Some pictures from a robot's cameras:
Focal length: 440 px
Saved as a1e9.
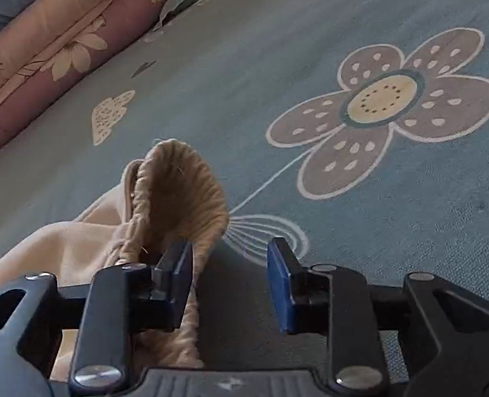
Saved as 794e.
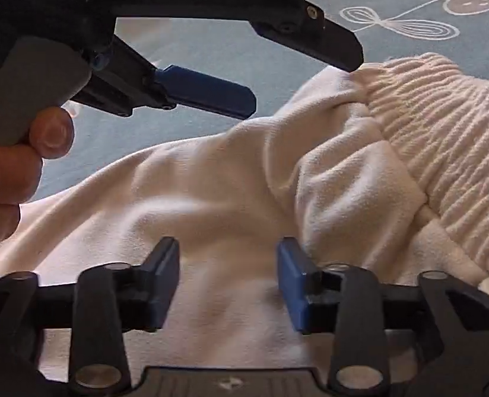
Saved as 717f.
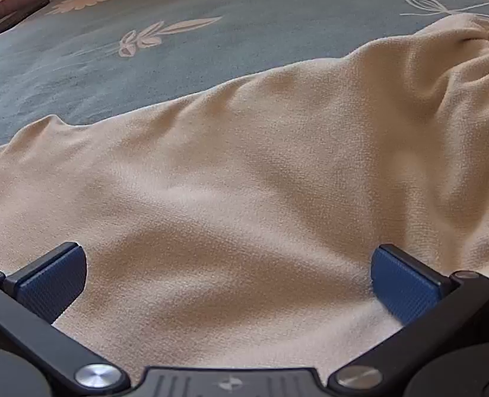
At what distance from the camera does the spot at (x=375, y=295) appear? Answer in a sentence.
The camera is 5in from the spot at (x=375, y=295).

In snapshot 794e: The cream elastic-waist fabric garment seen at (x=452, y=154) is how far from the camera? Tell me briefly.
Close to 5in.

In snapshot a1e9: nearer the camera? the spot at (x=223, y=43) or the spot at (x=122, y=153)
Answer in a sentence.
The closer one is the spot at (x=122, y=153).

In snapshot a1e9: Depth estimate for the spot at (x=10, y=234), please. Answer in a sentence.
I'd estimate 17in.

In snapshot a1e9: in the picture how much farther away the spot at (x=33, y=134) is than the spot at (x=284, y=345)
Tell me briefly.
21in behind.

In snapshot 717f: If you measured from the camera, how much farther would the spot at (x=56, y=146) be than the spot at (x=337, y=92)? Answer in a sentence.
The spot at (x=56, y=146) sits 3in further back.

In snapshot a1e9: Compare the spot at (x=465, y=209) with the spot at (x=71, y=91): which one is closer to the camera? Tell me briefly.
The spot at (x=465, y=209), it seems.

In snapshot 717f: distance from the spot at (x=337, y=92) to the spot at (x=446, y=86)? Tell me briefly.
About 2in.

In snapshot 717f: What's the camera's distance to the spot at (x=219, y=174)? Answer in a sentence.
I'd say 8in.

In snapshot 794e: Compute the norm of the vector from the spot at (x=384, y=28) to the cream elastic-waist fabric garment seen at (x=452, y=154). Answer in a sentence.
It's about 9in.

